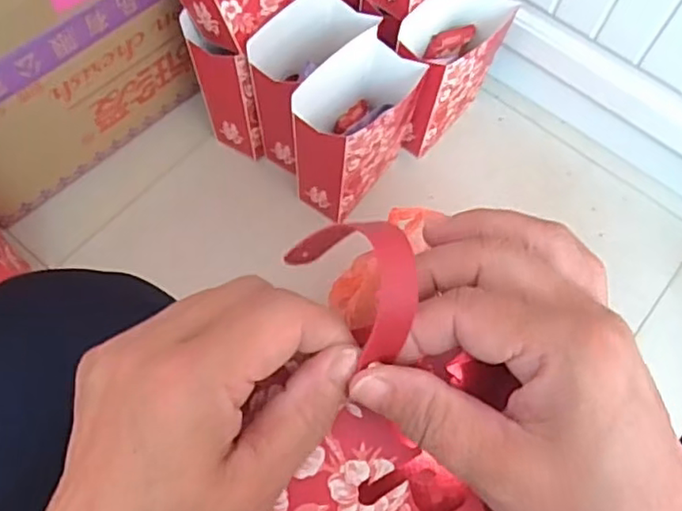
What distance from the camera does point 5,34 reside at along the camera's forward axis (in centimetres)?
60.8

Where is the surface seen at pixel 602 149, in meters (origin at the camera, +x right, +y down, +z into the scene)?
(0.367, -0.149, 0.888)

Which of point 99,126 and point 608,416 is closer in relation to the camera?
point 608,416

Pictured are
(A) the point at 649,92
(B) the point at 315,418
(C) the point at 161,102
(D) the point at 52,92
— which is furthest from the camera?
(C) the point at 161,102

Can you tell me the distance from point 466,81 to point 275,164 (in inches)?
10.62

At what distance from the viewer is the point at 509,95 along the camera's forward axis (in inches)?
36.22

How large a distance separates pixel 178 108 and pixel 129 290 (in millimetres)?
588

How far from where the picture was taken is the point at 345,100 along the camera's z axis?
761mm

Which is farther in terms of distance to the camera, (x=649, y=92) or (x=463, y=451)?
(x=649, y=92)

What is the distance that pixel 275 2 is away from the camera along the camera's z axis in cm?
68.3

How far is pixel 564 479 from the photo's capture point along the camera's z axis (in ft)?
0.603

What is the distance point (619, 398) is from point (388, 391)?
6.9 cm

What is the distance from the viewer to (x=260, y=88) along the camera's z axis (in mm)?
734

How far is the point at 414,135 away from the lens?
838mm

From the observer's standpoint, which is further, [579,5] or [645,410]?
[579,5]

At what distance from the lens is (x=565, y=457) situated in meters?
0.183

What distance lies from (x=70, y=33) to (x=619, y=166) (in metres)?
0.719

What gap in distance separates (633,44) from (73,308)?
0.679m

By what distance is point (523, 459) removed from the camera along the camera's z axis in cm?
18.9

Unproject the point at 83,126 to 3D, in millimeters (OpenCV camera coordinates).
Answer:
(-312, -157, 766)

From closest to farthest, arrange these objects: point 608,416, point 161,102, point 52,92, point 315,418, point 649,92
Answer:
1. point 608,416
2. point 315,418
3. point 52,92
4. point 649,92
5. point 161,102

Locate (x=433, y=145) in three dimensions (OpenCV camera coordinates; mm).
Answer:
(126, -149, 861)

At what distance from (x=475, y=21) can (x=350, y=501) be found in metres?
0.703
